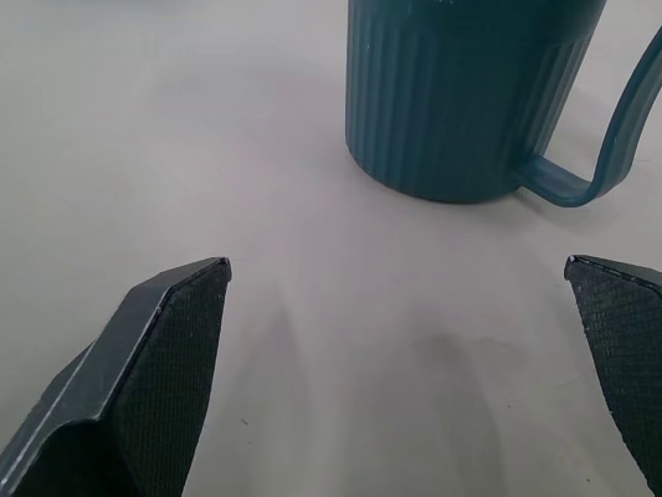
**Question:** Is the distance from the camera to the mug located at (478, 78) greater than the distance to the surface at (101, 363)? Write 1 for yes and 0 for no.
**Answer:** 1

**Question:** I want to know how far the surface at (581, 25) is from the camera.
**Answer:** About 5.1 inches.

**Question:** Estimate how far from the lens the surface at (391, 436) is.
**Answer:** About 4.2 inches.

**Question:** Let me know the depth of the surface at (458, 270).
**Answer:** About 5.7 inches.

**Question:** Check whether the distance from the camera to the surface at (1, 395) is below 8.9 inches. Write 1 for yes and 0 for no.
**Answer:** 1

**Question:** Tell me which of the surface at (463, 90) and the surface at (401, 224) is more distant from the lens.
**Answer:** The surface at (401, 224).

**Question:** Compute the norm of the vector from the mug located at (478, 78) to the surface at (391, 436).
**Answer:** About 3.9 inches.

